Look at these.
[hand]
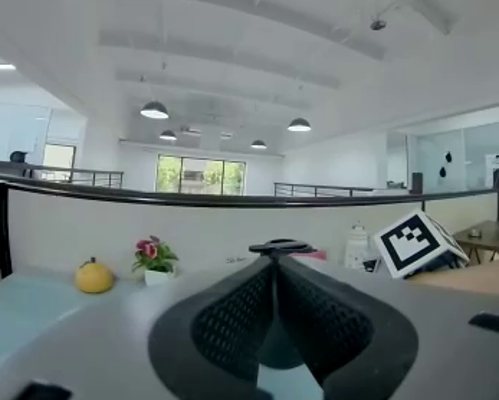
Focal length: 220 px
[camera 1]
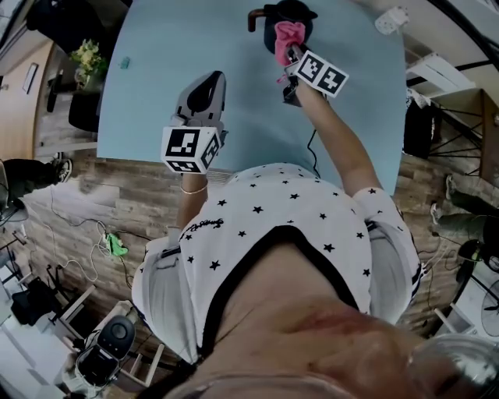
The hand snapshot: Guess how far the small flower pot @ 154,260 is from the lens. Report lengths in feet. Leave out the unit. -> 1.8
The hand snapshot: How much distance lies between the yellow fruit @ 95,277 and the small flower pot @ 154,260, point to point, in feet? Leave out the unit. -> 0.5
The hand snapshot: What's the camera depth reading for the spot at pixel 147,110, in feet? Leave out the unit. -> 11.0
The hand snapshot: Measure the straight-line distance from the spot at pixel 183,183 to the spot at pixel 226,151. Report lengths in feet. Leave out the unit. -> 5.1
